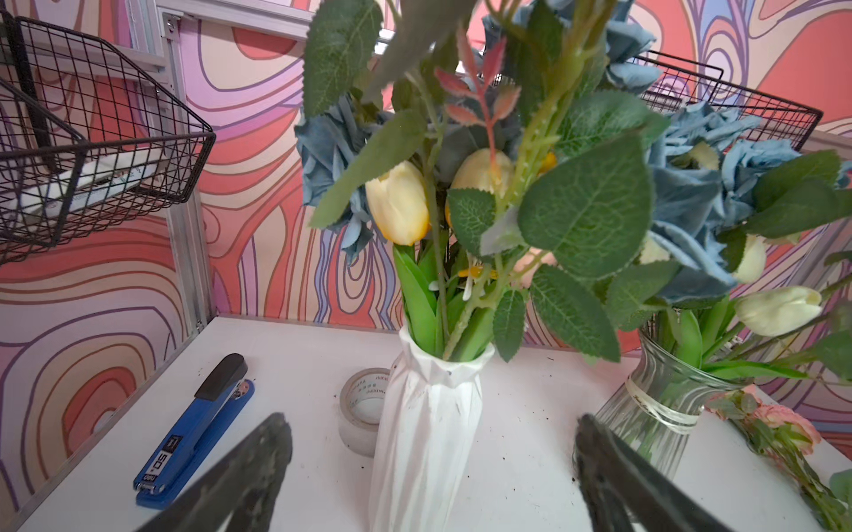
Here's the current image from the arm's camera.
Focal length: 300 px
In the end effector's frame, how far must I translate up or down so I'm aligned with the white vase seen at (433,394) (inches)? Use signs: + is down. 3.1
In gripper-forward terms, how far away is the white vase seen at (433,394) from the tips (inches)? 3.2
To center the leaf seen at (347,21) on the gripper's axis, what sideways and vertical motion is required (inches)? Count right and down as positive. [-1.2, -4.5]
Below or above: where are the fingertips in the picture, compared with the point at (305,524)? above
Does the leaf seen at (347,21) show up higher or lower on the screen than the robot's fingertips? higher
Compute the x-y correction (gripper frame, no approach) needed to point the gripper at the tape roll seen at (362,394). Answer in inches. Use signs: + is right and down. [-3.7, 10.5]
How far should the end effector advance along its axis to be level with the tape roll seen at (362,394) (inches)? 9.5
